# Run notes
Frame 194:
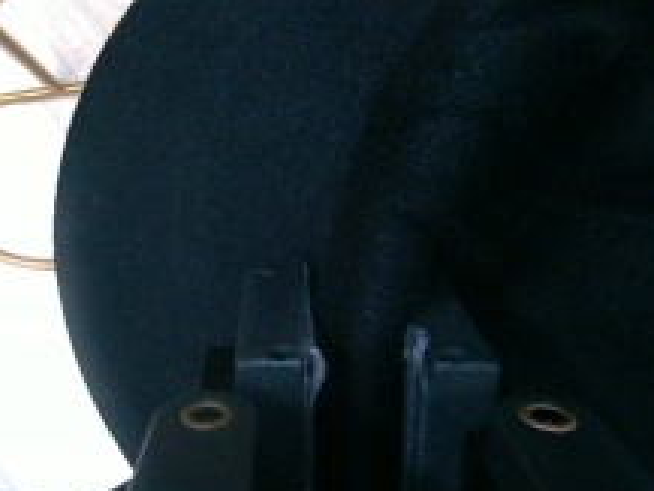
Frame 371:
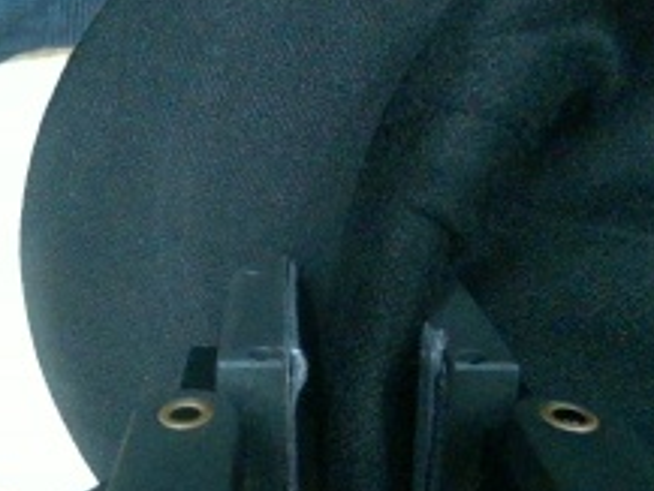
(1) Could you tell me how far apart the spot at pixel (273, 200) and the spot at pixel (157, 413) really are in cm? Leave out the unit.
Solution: 7.2
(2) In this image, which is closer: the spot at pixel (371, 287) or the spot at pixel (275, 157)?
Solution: spot at pixel (371, 287)
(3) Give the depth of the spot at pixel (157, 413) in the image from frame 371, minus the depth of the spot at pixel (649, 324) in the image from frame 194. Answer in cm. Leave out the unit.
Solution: -6.2
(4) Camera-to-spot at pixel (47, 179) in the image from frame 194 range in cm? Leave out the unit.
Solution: 28.3
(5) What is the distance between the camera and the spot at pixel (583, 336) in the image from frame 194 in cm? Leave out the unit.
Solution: 13.8
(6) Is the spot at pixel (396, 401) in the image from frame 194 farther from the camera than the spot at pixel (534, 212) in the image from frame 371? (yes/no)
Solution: No.
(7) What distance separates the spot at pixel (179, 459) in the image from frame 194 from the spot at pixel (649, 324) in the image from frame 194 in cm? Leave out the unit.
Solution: 10.5
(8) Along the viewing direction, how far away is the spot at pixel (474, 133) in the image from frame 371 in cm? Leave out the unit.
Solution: 9.0
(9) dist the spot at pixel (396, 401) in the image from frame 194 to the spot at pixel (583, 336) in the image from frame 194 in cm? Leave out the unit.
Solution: 6.8
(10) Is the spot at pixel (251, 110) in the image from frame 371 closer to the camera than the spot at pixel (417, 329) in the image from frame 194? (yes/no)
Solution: No.
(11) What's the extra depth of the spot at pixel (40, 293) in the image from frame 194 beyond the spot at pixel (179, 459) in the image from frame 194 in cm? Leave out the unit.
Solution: 21.5
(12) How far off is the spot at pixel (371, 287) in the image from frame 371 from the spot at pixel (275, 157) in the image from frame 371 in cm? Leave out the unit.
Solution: 5.6
